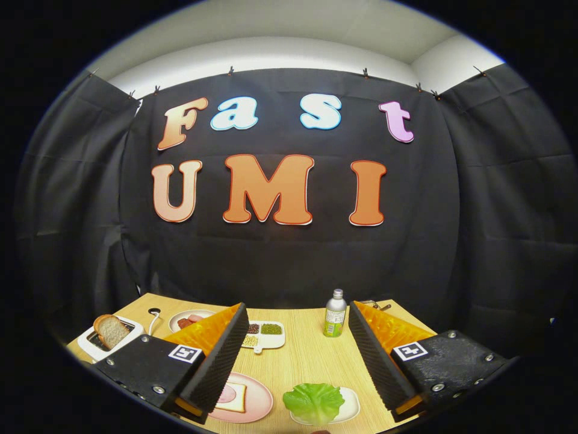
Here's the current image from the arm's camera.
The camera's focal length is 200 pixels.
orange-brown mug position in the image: Not in view
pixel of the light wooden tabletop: (306, 355)
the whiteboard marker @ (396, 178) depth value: No whiteboard marker in view
